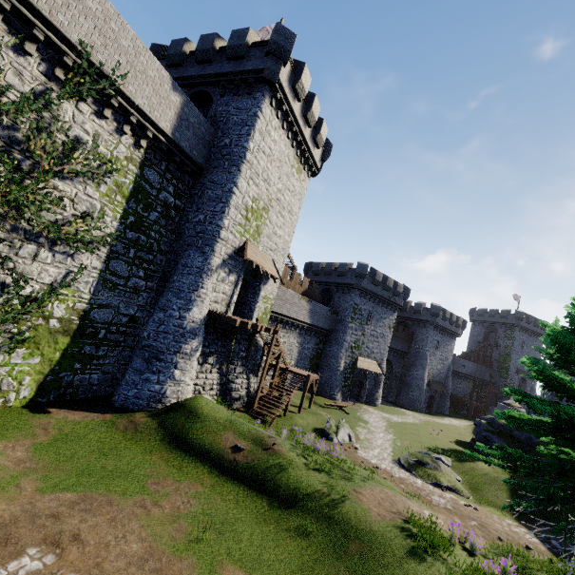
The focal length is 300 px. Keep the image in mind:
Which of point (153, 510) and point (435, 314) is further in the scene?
point (435, 314)

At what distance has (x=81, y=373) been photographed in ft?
47.4

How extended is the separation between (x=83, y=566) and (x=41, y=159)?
12.5 meters

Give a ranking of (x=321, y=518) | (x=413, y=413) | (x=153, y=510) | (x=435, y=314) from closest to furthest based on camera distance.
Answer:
(x=153, y=510) → (x=321, y=518) → (x=413, y=413) → (x=435, y=314)

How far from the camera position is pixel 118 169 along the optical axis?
13.8 m

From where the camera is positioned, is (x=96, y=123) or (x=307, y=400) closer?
(x=96, y=123)

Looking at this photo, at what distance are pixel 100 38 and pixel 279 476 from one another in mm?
18881

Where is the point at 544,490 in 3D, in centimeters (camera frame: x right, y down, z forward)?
(627, 497, 762)

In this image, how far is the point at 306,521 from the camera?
10.8 meters

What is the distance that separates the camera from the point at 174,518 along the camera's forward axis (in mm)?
9480

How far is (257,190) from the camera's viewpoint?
1949 cm

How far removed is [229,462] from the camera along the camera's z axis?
12.9 metres

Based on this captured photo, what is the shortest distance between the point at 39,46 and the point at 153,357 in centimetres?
1323

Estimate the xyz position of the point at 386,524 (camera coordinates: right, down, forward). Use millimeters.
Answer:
(3534, 8485, 11064)

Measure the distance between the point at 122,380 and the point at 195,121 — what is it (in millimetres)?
14621

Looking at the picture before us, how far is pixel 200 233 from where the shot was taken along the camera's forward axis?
17.3m

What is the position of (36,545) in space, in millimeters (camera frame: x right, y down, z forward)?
(-5691, 5832, 6820)

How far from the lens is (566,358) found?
899 centimetres

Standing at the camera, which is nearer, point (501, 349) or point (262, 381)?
point (262, 381)

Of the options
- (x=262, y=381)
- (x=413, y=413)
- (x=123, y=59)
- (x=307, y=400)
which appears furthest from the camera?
(x=413, y=413)

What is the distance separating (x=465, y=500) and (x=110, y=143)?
87.4 ft

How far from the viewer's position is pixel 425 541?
988 cm

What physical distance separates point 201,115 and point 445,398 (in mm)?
56979
